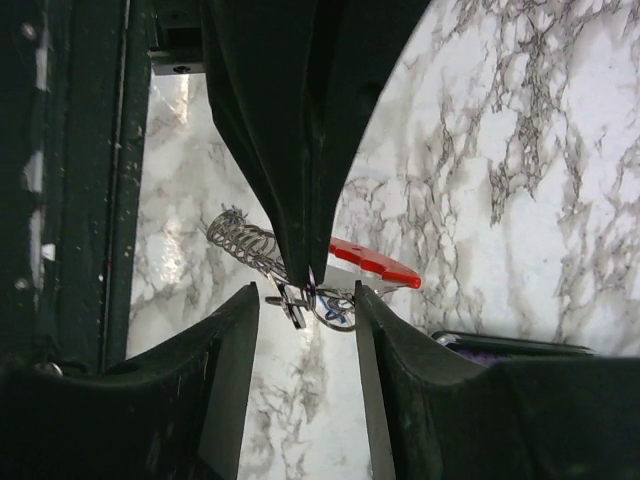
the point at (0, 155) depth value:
36.8 cm
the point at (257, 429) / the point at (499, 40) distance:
49.9 cm
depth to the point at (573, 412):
3.1 cm
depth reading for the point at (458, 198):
42.8 cm
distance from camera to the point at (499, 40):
40.4 cm
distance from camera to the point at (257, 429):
44.7 cm
